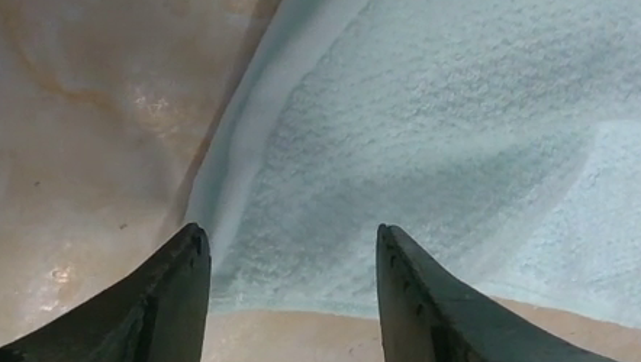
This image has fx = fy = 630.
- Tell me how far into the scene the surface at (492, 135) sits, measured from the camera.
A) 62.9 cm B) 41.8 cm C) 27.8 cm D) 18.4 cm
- D
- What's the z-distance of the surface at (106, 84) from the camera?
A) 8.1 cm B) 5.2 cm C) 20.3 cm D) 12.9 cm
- D
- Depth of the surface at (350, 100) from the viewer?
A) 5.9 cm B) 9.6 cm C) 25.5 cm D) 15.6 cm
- D
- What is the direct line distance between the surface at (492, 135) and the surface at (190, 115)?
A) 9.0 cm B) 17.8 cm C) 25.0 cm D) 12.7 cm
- A
